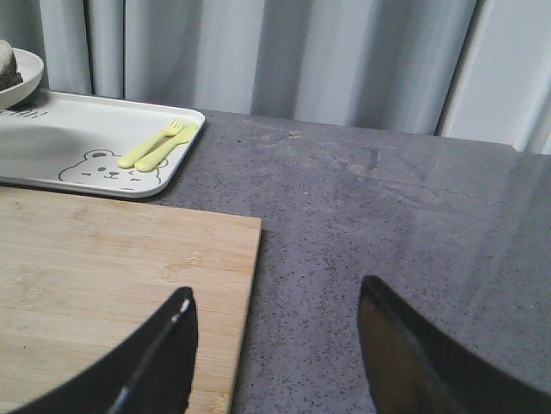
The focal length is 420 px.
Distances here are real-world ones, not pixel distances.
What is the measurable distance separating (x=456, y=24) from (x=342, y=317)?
529 millimetres

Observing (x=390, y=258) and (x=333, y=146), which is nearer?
(x=390, y=258)

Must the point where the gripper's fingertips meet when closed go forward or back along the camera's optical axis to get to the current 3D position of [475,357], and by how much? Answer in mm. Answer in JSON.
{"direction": "back", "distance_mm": 42}

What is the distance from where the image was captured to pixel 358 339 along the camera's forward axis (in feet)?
1.096

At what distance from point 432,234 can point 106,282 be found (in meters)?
0.338

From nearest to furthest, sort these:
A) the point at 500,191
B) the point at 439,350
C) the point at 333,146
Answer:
the point at 439,350 < the point at 500,191 < the point at 333,146

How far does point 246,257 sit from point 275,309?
54mm

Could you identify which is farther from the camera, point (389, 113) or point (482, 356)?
point (389, 113)

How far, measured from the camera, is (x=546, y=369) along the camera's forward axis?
32.7 cm

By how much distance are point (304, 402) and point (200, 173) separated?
32.5cm

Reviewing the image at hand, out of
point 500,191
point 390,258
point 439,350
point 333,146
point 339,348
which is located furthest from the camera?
point 333,146

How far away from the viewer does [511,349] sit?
0.341 metres

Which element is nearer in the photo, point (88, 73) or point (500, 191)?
point (500, 191)

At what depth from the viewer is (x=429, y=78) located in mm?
712

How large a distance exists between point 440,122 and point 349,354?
0.550m

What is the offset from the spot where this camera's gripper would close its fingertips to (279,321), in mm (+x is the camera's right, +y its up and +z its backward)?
(2, -68, -224)

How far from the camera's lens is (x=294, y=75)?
0.733 meters

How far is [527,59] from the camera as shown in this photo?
657 millimetres

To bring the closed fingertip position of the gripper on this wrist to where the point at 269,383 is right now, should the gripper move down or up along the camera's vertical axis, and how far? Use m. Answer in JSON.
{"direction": "down", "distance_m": 0.096}

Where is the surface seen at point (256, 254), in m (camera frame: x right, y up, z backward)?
(-0.015, -0.052, -0.385)

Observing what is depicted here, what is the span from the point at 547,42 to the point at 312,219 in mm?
479

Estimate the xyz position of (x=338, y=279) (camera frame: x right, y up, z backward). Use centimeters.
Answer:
(6.1, -7.5, -39.2)

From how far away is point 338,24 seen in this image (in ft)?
2.253

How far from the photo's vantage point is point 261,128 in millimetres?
696

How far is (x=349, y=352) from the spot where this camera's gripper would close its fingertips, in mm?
230

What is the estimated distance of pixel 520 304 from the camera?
0.388m

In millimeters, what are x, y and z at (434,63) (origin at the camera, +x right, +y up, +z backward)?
(264, 218, -698)
